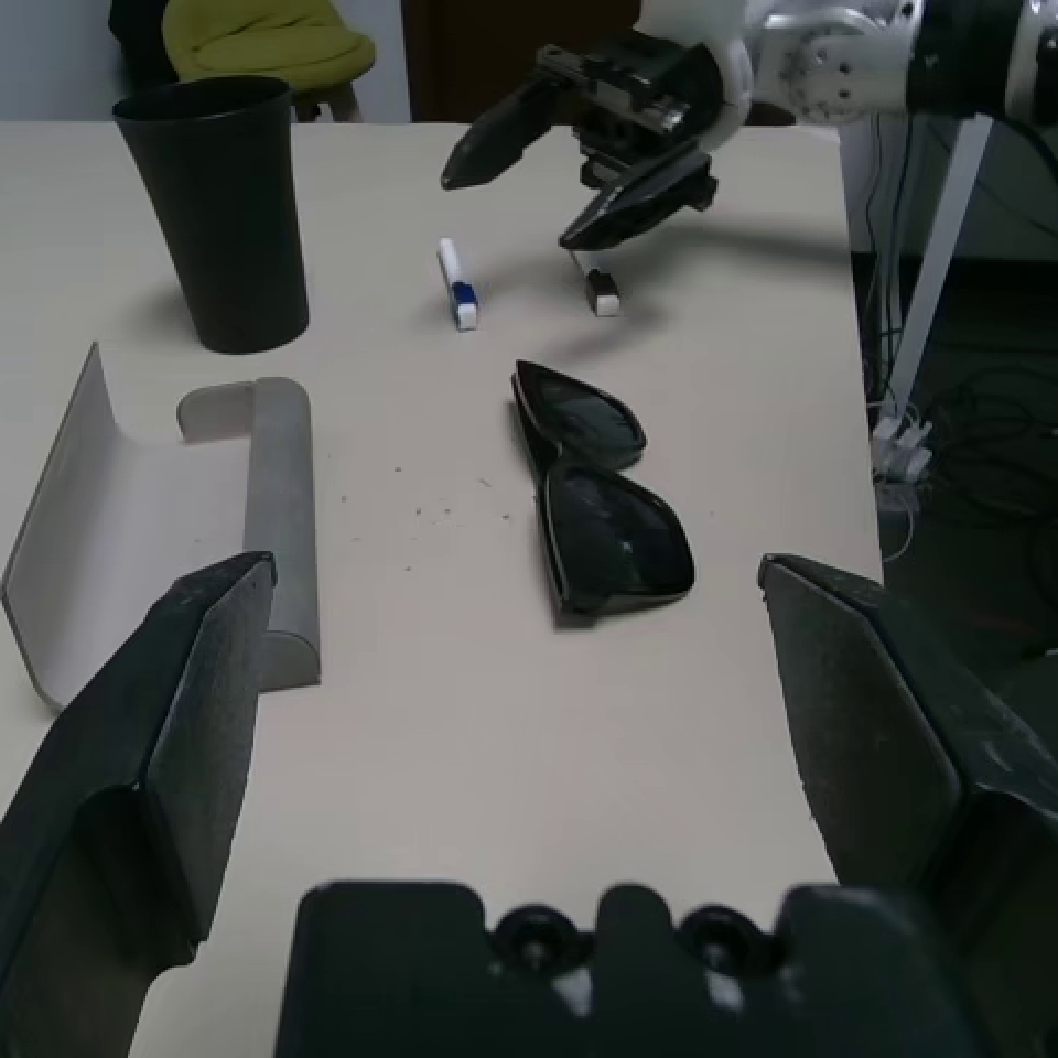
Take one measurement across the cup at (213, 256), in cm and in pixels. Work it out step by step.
Real size ≈ 13.1 cm
Endpoints: (200, 81), (221, 351)
Size in pixels = √((221 − 200)² + (351 − 81)²) = 271 px
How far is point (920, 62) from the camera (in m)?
0.37
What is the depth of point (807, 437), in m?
0.35
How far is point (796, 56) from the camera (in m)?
0.39
